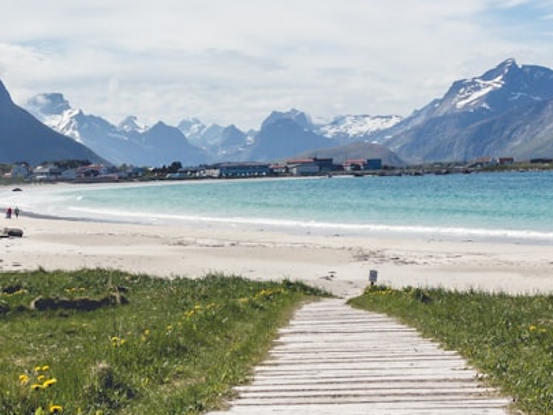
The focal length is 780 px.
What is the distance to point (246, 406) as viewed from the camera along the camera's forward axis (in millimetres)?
7722

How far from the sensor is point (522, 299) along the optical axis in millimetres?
17018

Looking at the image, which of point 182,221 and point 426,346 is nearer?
point 426,346

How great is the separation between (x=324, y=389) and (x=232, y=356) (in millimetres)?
2561

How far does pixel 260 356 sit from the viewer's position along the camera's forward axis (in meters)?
10.8

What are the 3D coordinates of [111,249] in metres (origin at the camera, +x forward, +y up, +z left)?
(46.35, -2.55, 9.55)

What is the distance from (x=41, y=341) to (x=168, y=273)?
53.8 feet

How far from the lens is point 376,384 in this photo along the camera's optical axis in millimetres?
8469

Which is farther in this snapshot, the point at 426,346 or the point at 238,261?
the point at 238,261

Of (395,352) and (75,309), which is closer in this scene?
(395,352)

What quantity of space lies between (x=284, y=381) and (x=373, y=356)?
72.3 inches

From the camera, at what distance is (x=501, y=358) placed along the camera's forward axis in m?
9.26

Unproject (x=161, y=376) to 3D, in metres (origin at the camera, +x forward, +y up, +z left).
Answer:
(9.49, -2.07, 1.39)

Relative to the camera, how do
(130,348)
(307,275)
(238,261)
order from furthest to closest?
(238,261)
(307,275)
(130,348)

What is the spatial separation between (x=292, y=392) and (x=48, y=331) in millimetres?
8557

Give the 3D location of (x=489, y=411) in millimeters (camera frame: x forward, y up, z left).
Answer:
(7032, -1918, -1997)

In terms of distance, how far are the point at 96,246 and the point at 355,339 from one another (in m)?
37.7

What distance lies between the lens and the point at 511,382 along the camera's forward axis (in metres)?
7.97

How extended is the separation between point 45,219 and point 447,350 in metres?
74.8

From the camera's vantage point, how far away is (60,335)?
49.0 ft

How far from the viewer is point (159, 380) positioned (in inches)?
366

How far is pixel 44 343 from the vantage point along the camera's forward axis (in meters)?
14.2

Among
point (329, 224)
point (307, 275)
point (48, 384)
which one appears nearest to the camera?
point (48, 384)
